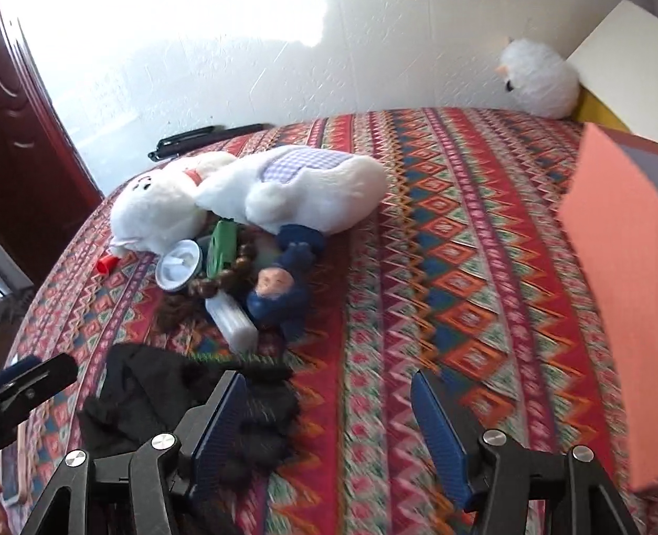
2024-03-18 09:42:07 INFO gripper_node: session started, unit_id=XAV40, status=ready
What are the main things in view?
White plush toys, a dark blue figure, a green object, black fabric, a patterned cloth, a salmon-coloured panel and gripper jaws

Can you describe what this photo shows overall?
Black gripper jaws with blue pads reach in from the bottom of the view towards a cluttered, cloth-covered surface. A pile of mixed items sits left of centre, including white plush toys, a green object, a dark blue figure and a crumpled black fabric. A pale wall is behind, with a salmon-coloured panel on the right and another fluffy white item near the back.

how far away is the woven cloth seen at column 467, row 253 from the camera in this shot
0.311 metres

Report the point-to-point distance between the surface at column 348, row 380 and the woven cloth seen at column 467, row 253.
0.178 metres

What distance separates the surface at column 247, row 166 from the camera?
0.326 metres

What's the additional depth of the surface at column 539, row 111 compared with the surface at column 116, row 205?
0.161 metres

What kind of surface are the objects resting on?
They are resting on a surface covered with a colourful, mostly red cloth with stripes and geometric patterns.

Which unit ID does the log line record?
XAV40

